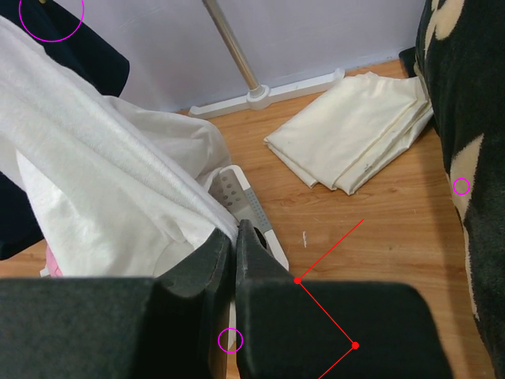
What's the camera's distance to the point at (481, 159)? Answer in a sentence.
The distance between the lens and the point at (481, 159) is 0.208 metres.
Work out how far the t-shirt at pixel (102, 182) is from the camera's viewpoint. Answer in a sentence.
In camera coordinates, the t-shirt at pixel (102, 182) has a depth of 0.178 metres.
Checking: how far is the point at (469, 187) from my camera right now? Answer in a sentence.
From where the picture was taken, the point at (469, 187) is about 0.228 metres away.
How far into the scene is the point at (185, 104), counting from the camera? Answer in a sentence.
The range from the camera to the point at (185, 104) is 0.874 metres.
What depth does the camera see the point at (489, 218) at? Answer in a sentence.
The distance from the camera to the point at (489, 218) comes out to 0.198 metres.
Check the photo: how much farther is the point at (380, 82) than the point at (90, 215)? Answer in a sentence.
How much farther the point at (380, 82) is than the point at (90, 215) from the camera: 0.354 metres.
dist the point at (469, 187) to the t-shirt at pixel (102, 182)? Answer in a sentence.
The point at (469, 187) and the t-shirt at pixel (102, 182) are 0.256 metres apart.
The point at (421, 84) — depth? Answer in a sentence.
The z-distance from the camera to the point at (421, 84) is 0.450 metres.
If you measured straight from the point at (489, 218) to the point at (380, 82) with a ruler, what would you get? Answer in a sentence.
Measured in 3D, the distance from the point at (489, 218) to the point at (380, 82) is 0.408 metres.
